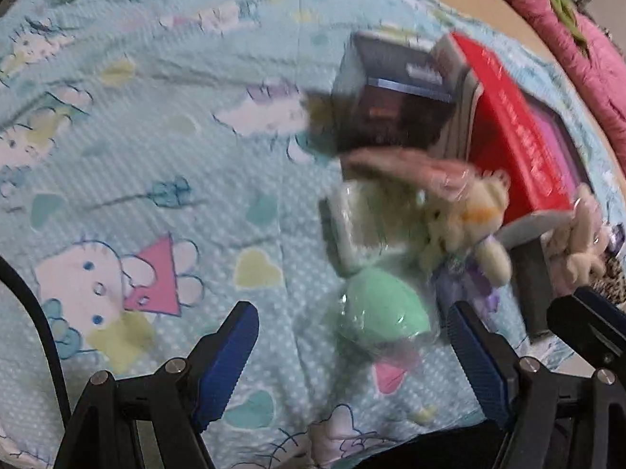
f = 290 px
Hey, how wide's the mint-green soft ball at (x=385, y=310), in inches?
About 1.7 in.
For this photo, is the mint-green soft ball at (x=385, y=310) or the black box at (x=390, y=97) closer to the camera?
Closer: the mint-green soft ball
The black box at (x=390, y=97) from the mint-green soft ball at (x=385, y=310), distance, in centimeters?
That's roughly 13.7 cm.
